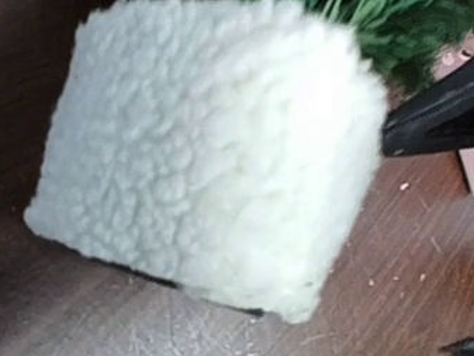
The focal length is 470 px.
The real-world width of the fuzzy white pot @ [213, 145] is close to 85 mm.
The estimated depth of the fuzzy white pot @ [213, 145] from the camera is 100 mm.
